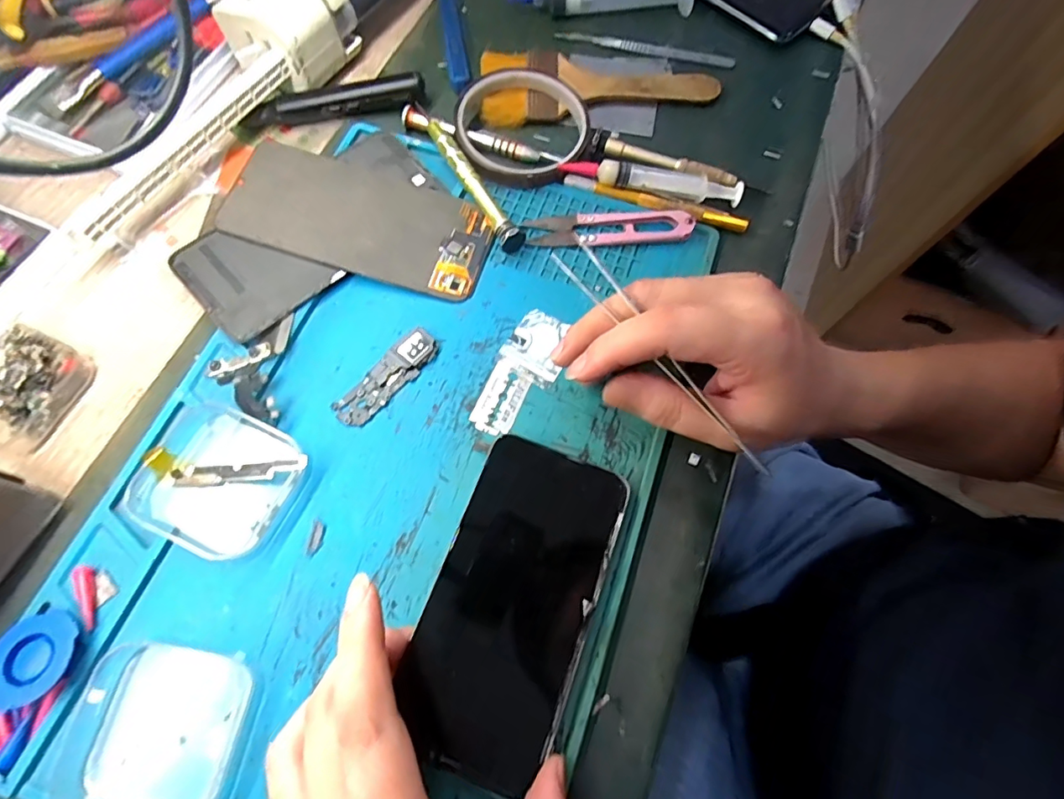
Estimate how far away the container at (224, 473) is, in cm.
24.8
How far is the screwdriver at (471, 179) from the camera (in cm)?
32.0
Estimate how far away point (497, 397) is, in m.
0.273
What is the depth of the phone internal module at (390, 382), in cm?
27.7
